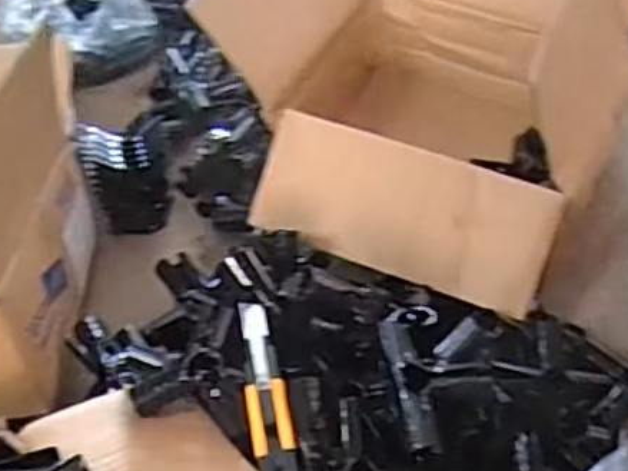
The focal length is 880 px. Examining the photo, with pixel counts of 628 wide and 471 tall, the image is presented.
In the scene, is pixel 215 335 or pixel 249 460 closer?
pixel 249 460

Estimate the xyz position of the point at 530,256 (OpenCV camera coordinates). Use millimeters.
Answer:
(215, 21, 864)

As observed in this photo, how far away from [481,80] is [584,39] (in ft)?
0.811

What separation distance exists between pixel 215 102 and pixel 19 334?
449 millimetres

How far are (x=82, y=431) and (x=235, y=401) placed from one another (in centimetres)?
12.1

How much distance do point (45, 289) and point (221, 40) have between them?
307 millimetres

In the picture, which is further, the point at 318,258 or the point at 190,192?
the point at 190,192

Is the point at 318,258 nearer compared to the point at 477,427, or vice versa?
the point at 477,427

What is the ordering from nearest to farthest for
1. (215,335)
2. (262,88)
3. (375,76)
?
(215,335) < (262,88) < (375,76)

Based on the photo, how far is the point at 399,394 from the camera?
695 millimetres

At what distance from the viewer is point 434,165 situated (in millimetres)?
906

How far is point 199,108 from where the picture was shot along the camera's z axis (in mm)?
1133

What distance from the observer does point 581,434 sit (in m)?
0.719

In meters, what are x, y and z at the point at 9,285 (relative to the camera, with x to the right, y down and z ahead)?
(-0.258, 0.044, 0.779)

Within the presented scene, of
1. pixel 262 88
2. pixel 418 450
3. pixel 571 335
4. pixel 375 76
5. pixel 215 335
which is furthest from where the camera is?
pixel 375 76

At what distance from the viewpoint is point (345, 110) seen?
3.953 ft

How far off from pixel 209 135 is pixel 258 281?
354 millimetres

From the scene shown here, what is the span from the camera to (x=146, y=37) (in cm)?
127.8

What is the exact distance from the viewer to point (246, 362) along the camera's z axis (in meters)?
0.761

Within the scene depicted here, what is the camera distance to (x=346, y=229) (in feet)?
3.010

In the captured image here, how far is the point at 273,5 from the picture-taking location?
977 millimetres

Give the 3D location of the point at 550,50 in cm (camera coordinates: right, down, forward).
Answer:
(23.3, -18.2, 86.8)

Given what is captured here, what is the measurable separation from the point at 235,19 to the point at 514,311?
41.5 cm
